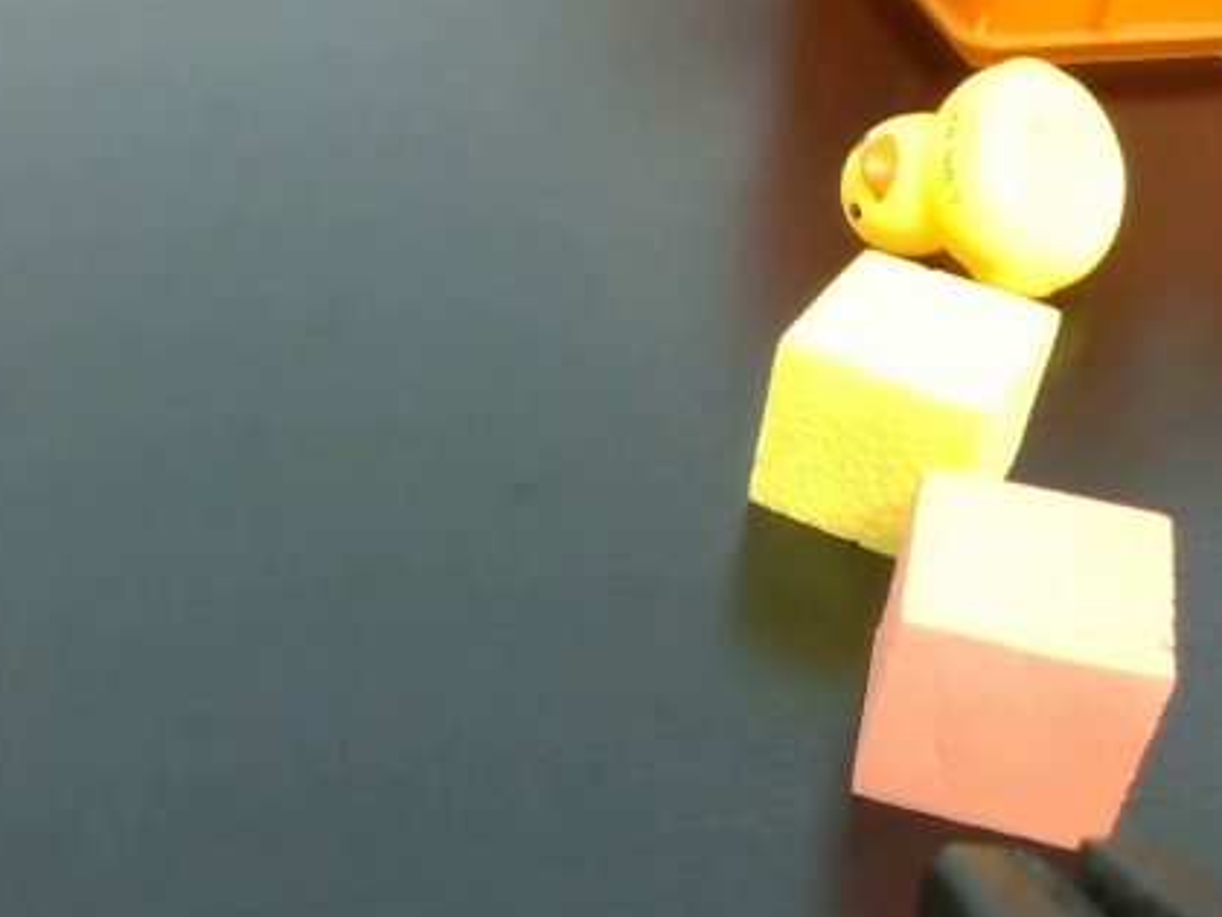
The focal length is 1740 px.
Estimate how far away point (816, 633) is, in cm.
27.2
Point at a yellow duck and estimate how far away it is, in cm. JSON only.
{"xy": [1005, 179], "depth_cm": 32.0}
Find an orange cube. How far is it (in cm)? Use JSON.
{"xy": [1025, 653], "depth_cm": 22.4}
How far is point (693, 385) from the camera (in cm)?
32.2
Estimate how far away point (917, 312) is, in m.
0.28
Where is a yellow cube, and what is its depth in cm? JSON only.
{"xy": [909, 368], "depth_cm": 26.9}
